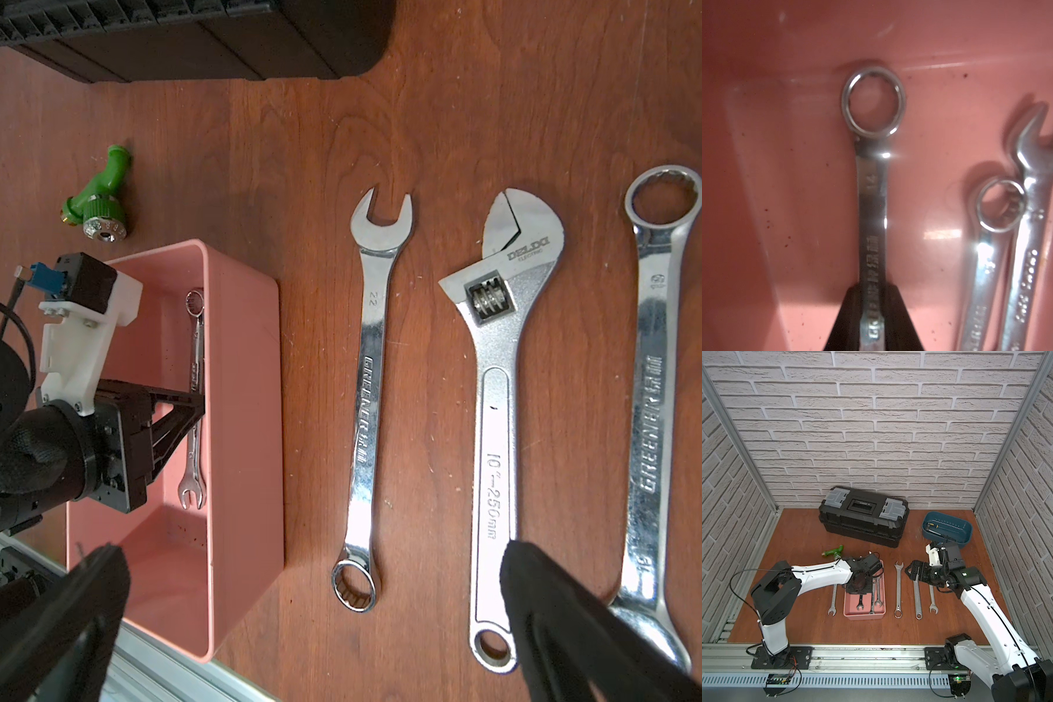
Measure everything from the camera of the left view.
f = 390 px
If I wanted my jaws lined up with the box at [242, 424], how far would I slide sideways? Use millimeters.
left 53 mm
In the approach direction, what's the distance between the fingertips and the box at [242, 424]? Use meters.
approximately 0.142 m
